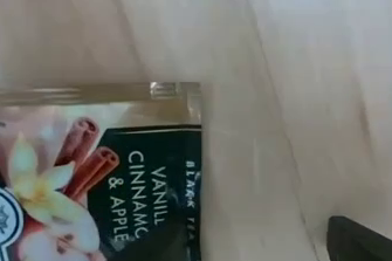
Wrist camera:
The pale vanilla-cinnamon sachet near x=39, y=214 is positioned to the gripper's left.
